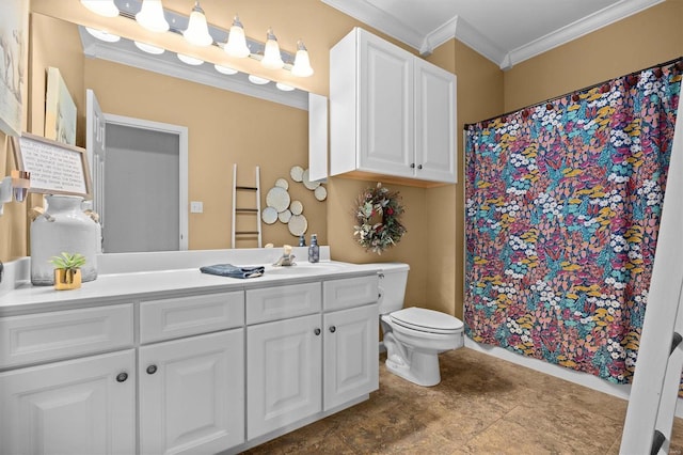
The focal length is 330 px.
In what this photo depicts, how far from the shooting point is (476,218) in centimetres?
274

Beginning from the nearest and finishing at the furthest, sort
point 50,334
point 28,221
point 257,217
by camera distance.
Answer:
point 50,334 < point 28,221 < point 257,217

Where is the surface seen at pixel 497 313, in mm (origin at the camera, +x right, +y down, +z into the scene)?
(1220, 670, 2584)

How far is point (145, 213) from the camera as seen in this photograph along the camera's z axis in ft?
5.31

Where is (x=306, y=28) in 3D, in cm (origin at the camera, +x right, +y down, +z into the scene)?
(-24, -136, 226)

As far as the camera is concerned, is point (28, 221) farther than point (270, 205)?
No

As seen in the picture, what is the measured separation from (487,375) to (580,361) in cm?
58

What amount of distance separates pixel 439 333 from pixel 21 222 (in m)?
2.10

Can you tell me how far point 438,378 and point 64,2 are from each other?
284 cm

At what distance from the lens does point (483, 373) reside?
2.35 m

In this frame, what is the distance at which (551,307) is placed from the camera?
7.49 feet

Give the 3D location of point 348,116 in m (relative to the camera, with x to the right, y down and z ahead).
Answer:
(0.05, -0.74, 2.21)

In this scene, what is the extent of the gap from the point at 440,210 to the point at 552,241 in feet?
2.91

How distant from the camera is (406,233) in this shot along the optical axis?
280 cm

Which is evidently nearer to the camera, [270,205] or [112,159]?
[112,159]

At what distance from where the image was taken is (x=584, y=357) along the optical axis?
6.96ft

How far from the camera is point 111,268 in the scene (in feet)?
5.11

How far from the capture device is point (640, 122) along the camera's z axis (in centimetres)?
191

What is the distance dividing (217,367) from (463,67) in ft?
9.49

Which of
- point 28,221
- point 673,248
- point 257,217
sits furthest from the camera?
point 257,217

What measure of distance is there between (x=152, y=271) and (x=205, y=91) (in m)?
1.00

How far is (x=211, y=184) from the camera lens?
1.82m
